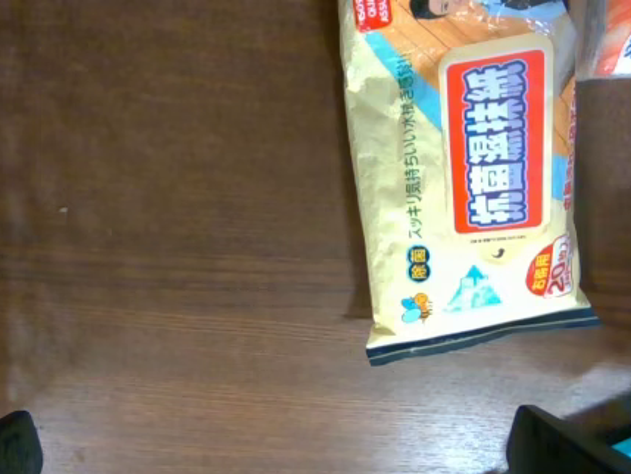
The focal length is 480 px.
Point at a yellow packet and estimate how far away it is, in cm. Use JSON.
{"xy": [458, 64], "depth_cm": 22.8}
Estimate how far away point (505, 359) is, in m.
0.306
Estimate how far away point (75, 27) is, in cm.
24.7
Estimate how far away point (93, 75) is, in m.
0.253
